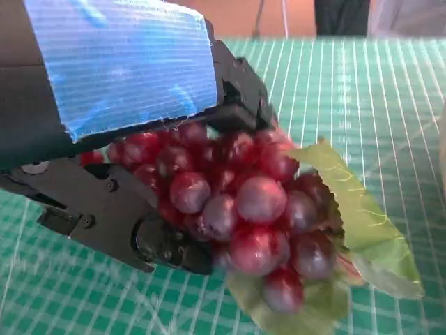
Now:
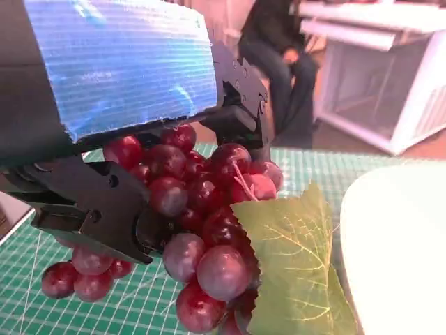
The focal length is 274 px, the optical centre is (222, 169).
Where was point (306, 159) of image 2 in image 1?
[369, 49]
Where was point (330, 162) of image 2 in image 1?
[400, 51]
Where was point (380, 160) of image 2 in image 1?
out of view
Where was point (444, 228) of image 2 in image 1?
out of view
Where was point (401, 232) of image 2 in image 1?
out of view
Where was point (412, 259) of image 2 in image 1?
out of view
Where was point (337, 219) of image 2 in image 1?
[414, 118]
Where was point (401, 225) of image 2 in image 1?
out of view
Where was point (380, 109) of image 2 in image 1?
out of view
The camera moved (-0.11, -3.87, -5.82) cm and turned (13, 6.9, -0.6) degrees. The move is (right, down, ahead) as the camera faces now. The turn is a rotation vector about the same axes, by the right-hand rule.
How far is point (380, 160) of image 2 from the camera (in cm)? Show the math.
Match in image 1: out of view, so can't triangulate
Estimated depth ≈ 35.5 cm
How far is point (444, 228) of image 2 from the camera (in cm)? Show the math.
Match in image 1: out of view, so can't triangulate
Estimated depth ≈ 24.6 cm
